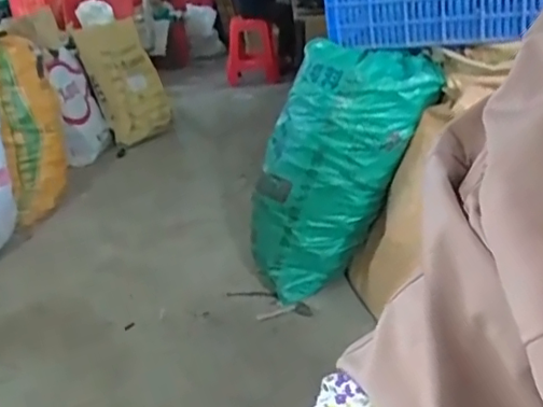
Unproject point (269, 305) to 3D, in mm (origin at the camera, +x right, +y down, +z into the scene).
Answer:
(-5, 304, 1890)

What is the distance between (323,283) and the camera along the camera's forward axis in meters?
1.943

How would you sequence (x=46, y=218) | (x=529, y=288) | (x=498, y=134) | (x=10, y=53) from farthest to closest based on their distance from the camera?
(x=46, y=218), (x=10, y=53), (x=498, y=134), (x=529, y=288)

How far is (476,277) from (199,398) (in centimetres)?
135.6

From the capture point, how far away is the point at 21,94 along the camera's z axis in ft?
8.039

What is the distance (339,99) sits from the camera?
1.733m

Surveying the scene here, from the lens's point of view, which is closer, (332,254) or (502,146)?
(502,146)

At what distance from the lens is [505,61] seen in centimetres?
160.5

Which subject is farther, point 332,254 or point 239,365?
point 332,254

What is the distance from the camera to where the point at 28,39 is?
100.05 inches

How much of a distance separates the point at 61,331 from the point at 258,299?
0.620 m

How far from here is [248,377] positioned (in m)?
1.601

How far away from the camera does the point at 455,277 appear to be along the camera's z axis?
0.276m

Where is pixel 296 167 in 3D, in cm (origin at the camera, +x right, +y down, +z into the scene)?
(7.3, -10.5, 184.3)

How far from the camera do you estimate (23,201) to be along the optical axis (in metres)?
2.416

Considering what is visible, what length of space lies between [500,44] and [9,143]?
1821 mm

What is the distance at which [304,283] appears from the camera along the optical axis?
1.924 metres

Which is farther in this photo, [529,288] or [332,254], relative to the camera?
[332,254]

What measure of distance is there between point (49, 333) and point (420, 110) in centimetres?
128.8

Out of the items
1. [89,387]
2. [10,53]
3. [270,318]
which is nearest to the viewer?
[89,387]

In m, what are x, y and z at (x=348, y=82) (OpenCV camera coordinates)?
(0.207, -0.327, 1.722)

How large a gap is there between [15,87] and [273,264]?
1283 mm

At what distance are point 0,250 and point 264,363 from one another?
1154 mm
